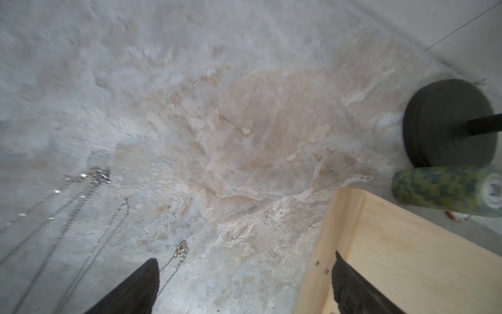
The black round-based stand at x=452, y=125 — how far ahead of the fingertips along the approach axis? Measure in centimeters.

About 13.9 cm

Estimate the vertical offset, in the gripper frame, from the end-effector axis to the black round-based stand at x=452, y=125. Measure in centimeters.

3.7 cm up

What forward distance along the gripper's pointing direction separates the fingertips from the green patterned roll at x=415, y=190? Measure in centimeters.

About 8.9 cm

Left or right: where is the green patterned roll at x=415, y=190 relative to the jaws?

Right

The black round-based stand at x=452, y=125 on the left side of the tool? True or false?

False

